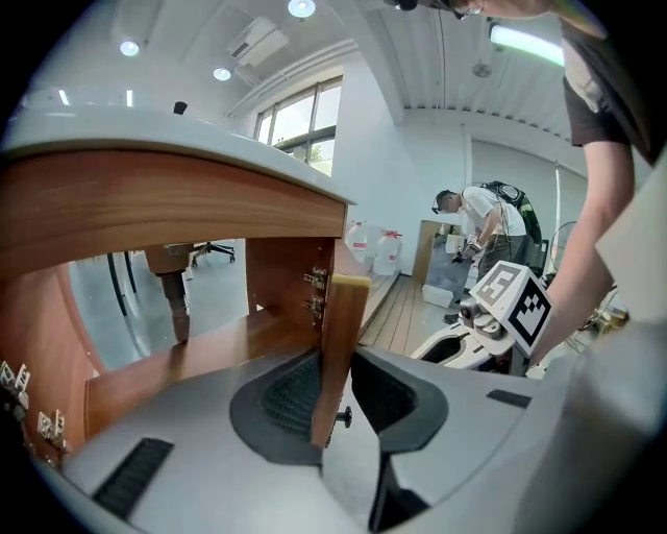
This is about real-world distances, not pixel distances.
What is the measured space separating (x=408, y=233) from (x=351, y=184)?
131.9 centimetres

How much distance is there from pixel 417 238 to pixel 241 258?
248.0 centimetres

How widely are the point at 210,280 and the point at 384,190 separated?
263.6 cm

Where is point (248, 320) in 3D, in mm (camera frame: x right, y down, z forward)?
(-257, 156, 416)

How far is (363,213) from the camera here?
2.64 m

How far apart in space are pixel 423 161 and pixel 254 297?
113.76 inches

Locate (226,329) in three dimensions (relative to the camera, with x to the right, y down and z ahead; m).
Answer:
(-0.294, 0.165, 0.359)

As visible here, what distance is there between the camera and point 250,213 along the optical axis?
149mm

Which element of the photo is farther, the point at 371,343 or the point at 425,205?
the point at 425,205

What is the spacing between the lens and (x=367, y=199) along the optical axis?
2.56m

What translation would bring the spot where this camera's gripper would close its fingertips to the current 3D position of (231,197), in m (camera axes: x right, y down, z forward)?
(-0.107, -0.121, 0.017)

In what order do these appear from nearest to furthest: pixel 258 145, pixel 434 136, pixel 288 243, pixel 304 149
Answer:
pixel 258 145 → pixel 288 243 → pixel 434 136 → pixel 304 149

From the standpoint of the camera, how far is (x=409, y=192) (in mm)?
2240

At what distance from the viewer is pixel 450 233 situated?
202.8 cm

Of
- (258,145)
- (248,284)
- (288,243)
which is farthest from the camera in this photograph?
(248,284)

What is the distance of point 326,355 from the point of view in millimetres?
99

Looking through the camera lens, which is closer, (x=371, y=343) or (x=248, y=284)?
(x=248, y=284)

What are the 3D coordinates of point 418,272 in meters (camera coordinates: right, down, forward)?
(1.322, 0.076, 2.346)

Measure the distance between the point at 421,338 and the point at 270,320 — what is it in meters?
0.95

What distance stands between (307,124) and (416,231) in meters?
3.71

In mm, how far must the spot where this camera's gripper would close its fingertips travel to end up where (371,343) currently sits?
836

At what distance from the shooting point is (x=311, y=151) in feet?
10.58

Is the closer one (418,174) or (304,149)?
(418,174)

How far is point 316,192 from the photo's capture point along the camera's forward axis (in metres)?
0.23

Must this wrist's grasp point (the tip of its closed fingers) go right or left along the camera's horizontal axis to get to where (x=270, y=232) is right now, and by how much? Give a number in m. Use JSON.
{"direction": "left", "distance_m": 0.086}

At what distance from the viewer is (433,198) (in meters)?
2.09

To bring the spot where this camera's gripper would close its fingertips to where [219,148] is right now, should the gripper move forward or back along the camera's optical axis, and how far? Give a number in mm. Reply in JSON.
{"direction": "back", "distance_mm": 20}
